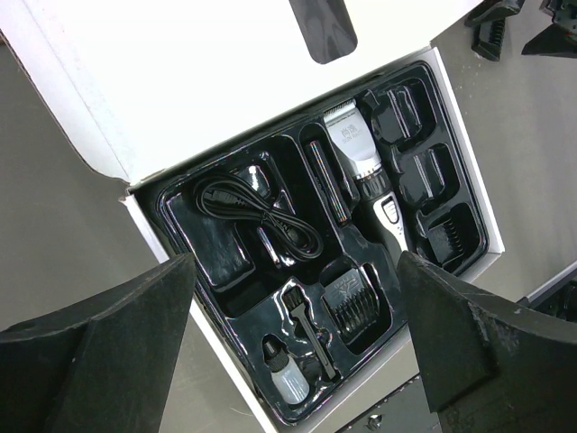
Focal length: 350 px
If the gripper slid straight sideways into the black-and-silver clipper, which side of the black-and-silver clipper, as the camera sees it, would take the hit, right or left?
Answer:
left
Which word, right or left, makes 'the black-and-silver clipper is not to the ___ of the gripper' true from the camera's view?
Answer:
left
